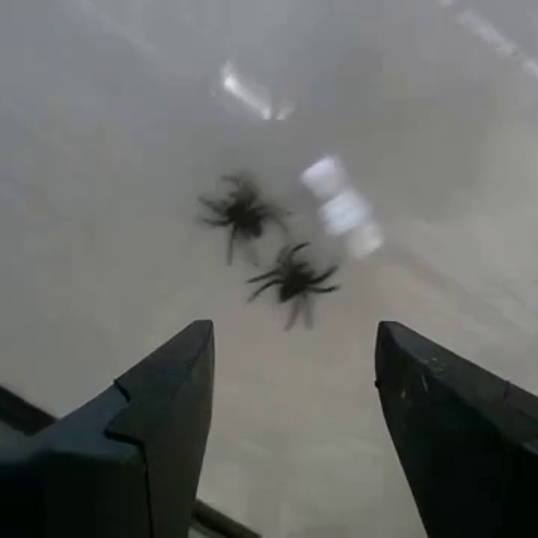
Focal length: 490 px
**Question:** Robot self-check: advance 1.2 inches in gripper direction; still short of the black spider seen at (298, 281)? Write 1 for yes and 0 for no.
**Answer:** 1

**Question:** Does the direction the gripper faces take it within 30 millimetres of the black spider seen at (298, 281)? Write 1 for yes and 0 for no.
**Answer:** 1

